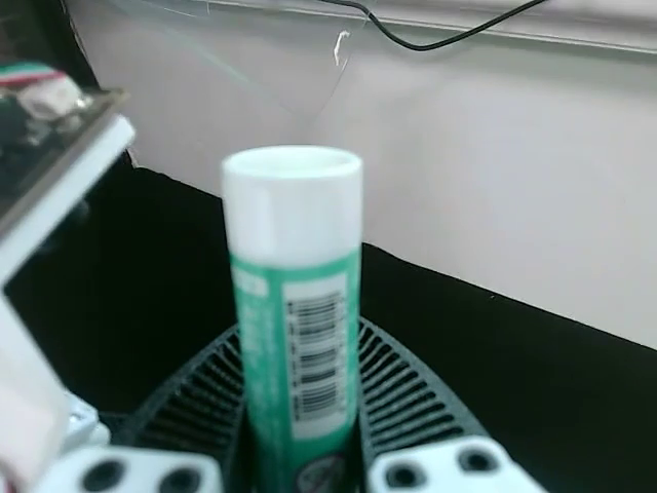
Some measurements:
- measured depth of the spot at pixel [455, 242] (millimeters): 436
- the spot at pixel [425, 392]/the spot at pixel [574, 118] farther from lens: spot at pixel [574, 118]
- the spot at pixel [636, 461] camera range (millimeters): 333
- the spot at pixel [651, 128] depth value (millimeters): 300
- the spot at pixel [75, 357] depth value (millimeters): 497
- range to the spot at pixel [306, 134] (millimeters): 459
- true distance the spot at pixel [455, 242] to the spot at pixel [651, 128] (millimeters): 178
